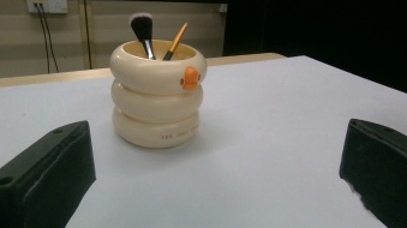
Query: I'm curious how wide the holder at (156, 93) is. Tell me briefly.
Result: The estimated width of the holder at (156, 93) is 9.4 cm.
Query: How far off is the holder at (156, 93) from whoever took this picture? Tell me briefly.
Result: The holder at (156, 93) appears at a camera distance of 25.0 cm.
